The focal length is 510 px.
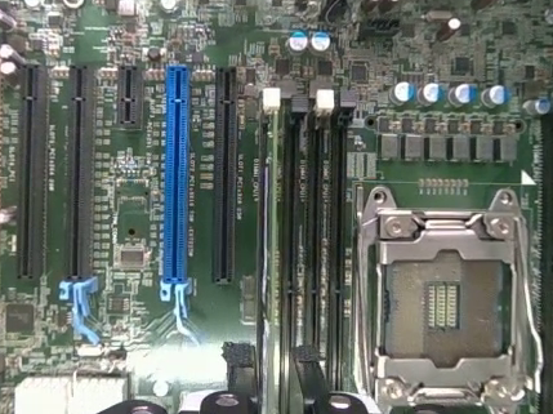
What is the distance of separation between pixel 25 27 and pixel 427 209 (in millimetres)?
193

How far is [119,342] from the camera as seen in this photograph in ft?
0.72

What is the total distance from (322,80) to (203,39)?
5.5 centimetres

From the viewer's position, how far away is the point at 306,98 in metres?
0.20

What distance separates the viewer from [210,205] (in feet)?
0.72

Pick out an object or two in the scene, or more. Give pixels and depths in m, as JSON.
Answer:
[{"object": "cpu socket", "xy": [442, 302], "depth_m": 0.228}]

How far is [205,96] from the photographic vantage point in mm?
217

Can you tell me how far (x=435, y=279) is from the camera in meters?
0.23

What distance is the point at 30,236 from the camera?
8.04 inches

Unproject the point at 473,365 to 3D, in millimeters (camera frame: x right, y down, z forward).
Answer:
(85, 68, 228)

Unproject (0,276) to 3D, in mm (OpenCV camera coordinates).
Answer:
(-119, 30, 214)

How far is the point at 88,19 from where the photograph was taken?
0.21 m

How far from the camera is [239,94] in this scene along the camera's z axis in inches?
8.58

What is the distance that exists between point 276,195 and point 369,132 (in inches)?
1.94

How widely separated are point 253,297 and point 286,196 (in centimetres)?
4.6
